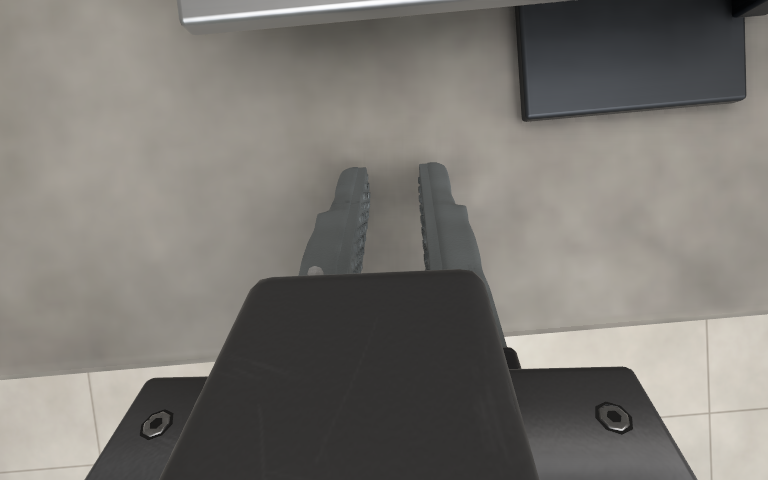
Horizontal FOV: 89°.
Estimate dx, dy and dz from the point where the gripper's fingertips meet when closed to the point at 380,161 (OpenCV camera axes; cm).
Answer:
(-0.6, -1.3, 1.8)

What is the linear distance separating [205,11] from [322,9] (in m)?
0.03

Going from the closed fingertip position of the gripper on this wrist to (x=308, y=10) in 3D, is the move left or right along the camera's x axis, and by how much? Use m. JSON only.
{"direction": "left", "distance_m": 0.025}

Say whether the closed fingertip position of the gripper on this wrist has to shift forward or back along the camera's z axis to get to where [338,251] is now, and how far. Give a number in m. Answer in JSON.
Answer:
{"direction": "back", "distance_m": 0.055}

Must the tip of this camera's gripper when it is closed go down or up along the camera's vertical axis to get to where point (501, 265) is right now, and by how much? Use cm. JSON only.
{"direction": "down", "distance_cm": 3.7}

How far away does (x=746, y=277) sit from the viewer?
0.19m

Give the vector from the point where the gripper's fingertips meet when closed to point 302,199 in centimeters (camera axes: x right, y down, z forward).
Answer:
(-4.3, 0.5, 1.9)

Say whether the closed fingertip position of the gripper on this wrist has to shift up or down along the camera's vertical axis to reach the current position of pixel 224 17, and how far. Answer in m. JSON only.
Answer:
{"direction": "up", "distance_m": 0.037}

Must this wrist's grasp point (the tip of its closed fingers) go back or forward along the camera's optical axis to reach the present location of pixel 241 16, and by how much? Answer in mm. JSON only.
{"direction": "back", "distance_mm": 59}

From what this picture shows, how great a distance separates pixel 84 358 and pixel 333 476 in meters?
0.22

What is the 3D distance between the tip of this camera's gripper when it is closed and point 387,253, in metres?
0.04

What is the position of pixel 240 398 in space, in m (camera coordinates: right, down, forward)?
(-0.014, 0.015, 0.037)

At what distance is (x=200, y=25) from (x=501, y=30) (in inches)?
5.25

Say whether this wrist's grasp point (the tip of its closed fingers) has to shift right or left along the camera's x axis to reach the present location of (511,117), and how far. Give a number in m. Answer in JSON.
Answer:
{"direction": "right", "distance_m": 0.056}

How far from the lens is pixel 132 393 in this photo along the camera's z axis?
1142 millimetres

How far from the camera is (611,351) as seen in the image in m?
1.13

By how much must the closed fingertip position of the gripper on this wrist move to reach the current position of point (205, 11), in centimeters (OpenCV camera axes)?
(-5.3, -3.8, -6.0)

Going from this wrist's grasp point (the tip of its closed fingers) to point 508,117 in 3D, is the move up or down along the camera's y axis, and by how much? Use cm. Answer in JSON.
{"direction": "up", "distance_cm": 3.3}

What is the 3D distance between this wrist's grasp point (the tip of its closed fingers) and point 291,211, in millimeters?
54

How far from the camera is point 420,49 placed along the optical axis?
0.595ft
